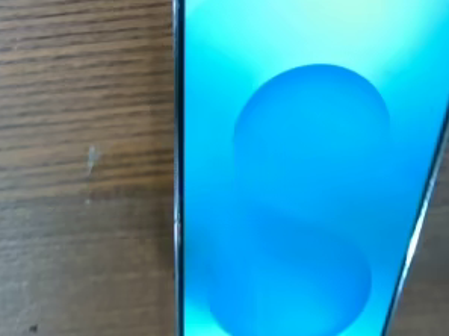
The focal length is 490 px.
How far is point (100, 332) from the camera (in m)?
0.172
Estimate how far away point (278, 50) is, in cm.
11.4
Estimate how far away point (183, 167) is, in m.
0.131
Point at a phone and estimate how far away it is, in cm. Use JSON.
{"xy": [325, 37], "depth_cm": 11.3}
